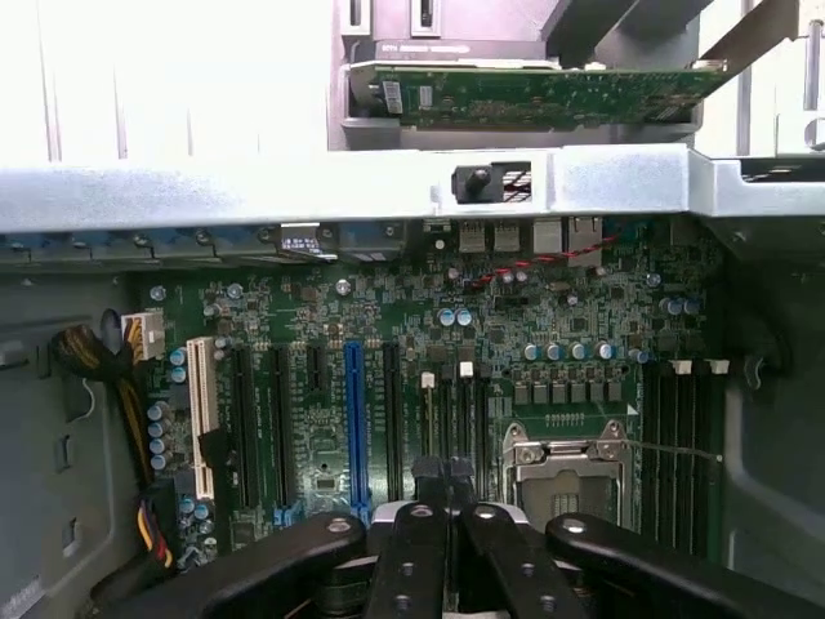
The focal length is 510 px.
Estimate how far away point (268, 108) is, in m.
0.281
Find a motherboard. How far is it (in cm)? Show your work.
Location: (496, 347)
Endpoints: (150, 399), (701, 385)
Size in pixels = sqrt((701 - 150)**2 + (399 - 385)**2) = 551 px
Physical size ~ 30.9 cm
Distance from the camera = focal length * physical size / size in pixels = 510 * 30.9 / 551 = 28.6 cm
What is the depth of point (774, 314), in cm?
25.0
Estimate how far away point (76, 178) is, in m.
0.123
